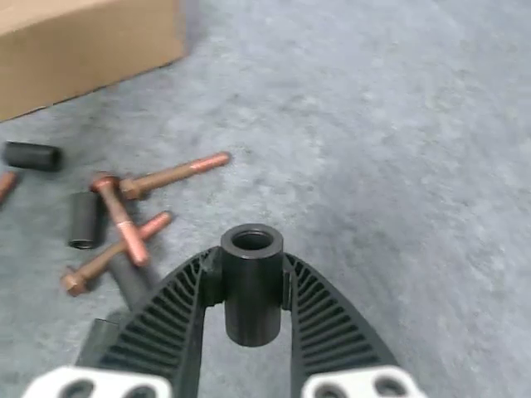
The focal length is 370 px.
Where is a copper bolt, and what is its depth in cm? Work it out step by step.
Position in the image: (133, 188)
Endpoints: (121, 191), (227, 162)
Size in pixels = sqrt((227 - 121)^2 + (191 - 162)^2) = 110 px
Physical size ≈ 7.3 cm
Distance = focal length * physical size / size in pixels = 370 * 7.3 / 110 = 24.6 cm
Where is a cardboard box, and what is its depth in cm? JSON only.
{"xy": [65, 49], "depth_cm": 24.7}
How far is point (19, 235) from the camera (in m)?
0.25
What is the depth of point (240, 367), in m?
0.22
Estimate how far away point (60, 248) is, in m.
0.24
